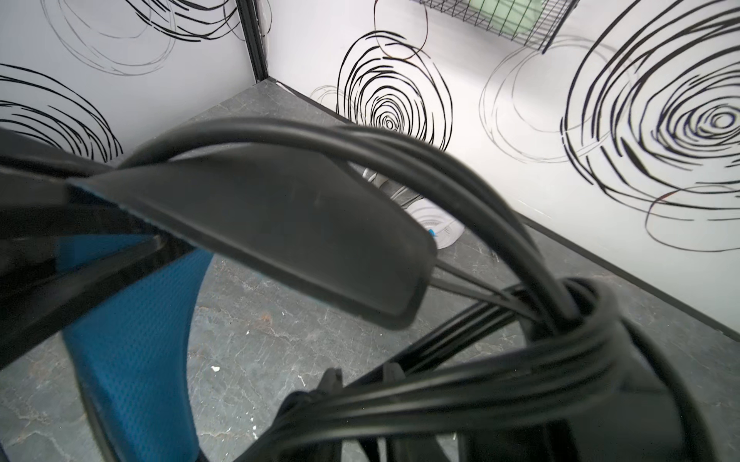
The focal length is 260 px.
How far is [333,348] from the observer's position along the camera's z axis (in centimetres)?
37.0

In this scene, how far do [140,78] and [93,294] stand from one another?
0.700 meters

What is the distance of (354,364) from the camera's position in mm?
362

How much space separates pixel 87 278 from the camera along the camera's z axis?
3.38 inches

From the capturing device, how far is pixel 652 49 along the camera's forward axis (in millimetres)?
324

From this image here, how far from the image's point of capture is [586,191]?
1.511ft

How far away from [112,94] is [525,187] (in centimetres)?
87.1

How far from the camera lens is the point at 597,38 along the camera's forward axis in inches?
13.67

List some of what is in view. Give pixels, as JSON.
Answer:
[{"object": "black cable", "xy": [440, 399]}]

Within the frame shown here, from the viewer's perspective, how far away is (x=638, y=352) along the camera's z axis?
3.19 inches

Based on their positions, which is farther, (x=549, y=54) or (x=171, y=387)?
(x=549, y=54)

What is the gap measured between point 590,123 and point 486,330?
472mm

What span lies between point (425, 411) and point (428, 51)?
568mm

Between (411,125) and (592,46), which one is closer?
(592,46)

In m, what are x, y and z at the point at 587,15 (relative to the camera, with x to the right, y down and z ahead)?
(0.298, -0.264, 0.340)

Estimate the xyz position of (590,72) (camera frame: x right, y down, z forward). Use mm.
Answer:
(329, -211, 371)

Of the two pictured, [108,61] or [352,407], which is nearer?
[352,407]

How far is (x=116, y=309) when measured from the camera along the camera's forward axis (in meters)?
0.097
